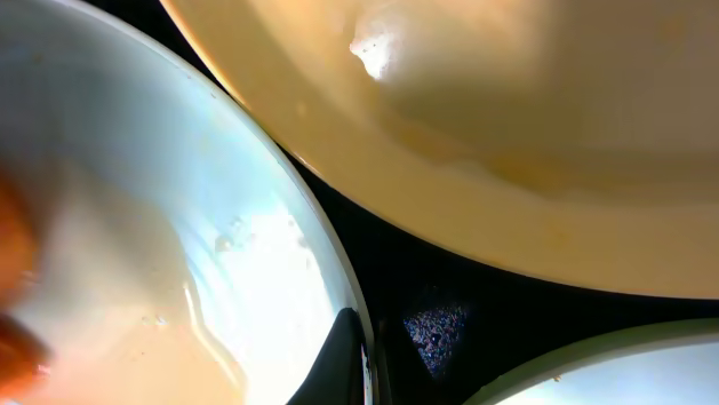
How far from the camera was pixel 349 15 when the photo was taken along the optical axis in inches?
3.10

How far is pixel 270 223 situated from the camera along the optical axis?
94 mm

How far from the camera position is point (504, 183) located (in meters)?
0.082

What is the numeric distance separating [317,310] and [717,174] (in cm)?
9.2

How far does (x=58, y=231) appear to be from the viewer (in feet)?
0.359

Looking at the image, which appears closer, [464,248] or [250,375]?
[464,248]

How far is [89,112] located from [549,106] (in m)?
0.113

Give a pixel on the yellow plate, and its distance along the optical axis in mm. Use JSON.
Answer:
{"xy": [511, 110], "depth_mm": 78}

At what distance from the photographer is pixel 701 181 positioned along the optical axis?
0.243 feet

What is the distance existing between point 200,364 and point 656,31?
0.139 m

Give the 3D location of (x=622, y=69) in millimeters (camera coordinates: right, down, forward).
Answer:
(51, -26, 72)

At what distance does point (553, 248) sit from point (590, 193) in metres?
0.017

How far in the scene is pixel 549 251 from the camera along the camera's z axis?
72mm

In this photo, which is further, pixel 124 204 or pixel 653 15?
pixel 124 204

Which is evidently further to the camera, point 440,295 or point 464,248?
point 440,295

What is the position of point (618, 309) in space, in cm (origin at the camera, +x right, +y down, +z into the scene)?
(6.0, 2.5, 8.5)

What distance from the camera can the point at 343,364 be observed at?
6.7 centimetres

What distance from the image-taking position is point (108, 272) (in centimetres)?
11.1
